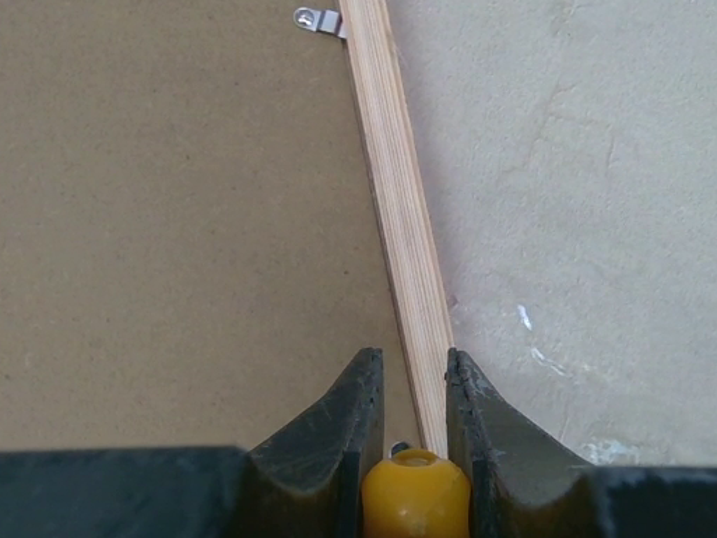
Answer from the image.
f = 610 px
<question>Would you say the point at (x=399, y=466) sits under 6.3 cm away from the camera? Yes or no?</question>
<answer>No.</answer>
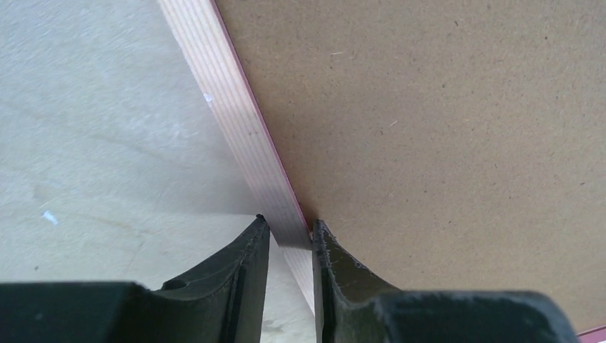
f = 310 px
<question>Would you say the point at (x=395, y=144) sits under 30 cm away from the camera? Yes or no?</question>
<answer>Yes.</answer>
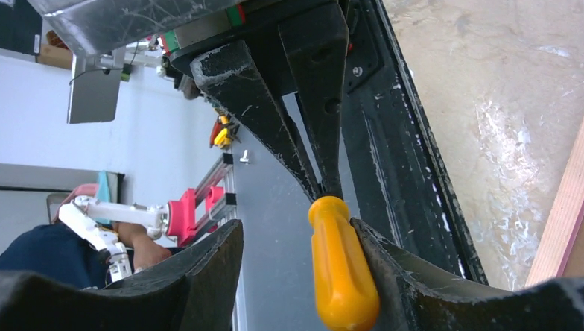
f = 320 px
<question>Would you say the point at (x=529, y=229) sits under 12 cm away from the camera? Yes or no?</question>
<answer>No.</answer>
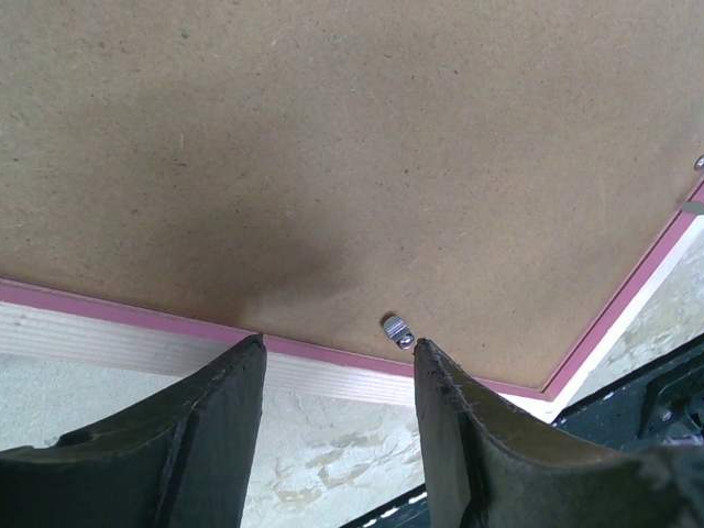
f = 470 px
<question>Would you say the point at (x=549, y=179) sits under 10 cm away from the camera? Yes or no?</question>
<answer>No.</answer>
